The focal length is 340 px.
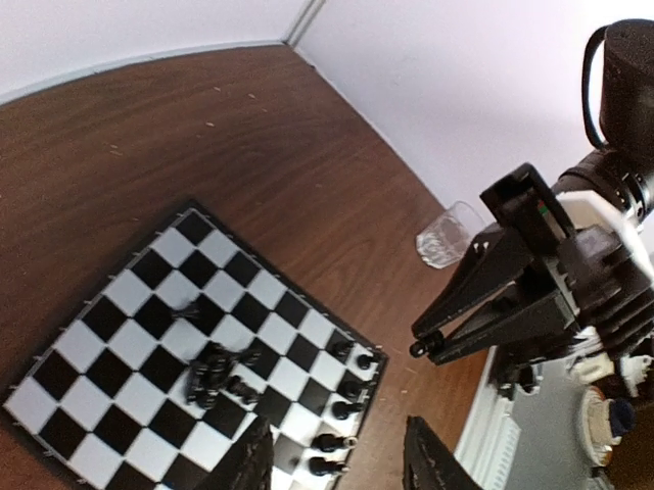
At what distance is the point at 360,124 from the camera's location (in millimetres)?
629

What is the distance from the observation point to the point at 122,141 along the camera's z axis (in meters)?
0.329

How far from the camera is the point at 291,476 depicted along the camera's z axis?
0.839 feet

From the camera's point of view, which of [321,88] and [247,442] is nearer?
[247,442]

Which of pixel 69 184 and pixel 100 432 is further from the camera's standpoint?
pixel 69 184

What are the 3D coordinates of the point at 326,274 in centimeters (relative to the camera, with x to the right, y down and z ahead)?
(-1.2, 2.3, 40.9)

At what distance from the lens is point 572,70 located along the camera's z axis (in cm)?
44.3

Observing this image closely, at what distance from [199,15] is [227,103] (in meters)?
0.182

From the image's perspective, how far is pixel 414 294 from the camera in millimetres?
483

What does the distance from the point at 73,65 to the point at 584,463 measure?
1204 mm

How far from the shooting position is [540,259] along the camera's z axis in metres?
0.149

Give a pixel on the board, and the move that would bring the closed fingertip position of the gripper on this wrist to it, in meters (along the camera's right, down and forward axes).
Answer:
(220, 316), offset (-0.105, 0.003, 0.200)

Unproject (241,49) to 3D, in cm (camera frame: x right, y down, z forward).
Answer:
(-17.6, -38.1, 54.5)

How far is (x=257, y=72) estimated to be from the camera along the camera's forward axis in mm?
530

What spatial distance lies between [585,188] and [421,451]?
0.547ft

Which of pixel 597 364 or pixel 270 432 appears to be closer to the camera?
pixel 270 432

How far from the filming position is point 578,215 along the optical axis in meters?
0.149

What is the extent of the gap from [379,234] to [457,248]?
4.76 inches
